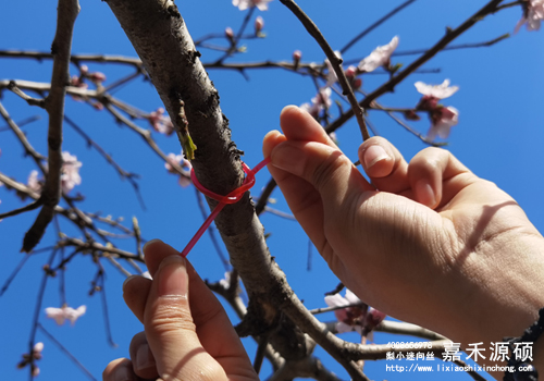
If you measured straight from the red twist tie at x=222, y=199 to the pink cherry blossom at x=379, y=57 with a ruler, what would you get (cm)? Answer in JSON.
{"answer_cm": 17.7}
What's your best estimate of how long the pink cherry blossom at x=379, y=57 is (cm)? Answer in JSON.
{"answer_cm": 3.3}
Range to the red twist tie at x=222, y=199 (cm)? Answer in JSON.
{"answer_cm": 17.8}
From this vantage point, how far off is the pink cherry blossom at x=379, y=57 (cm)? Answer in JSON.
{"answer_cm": 29.2}
